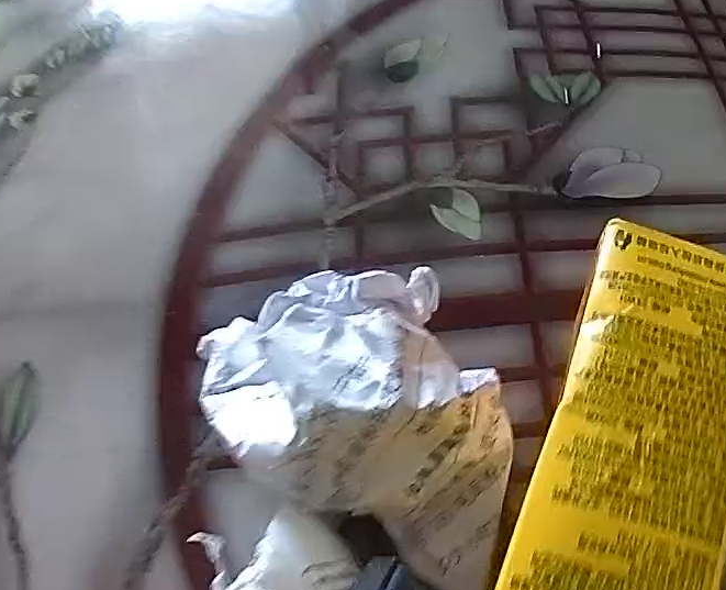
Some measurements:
In the real scene, point (309, 213) and point (71, 133) are separated by 0.126 meters, point to point.
In the real scene, point (152, 182) and point (234, 530) are separated by 0.131 meters, point to point.
In the real scene, point (448, 538) and point (156, 465) are separated by 0.092 meters, point to point.
Of point (448, 538) and point (156, 465), the more remote from the camera is point (156, 465).
Comparing point (234, 530) with point (71, 133), the nearer to the camera is point (234, 530).
The camera is separated from point (379, 84) by 0.251 meters.
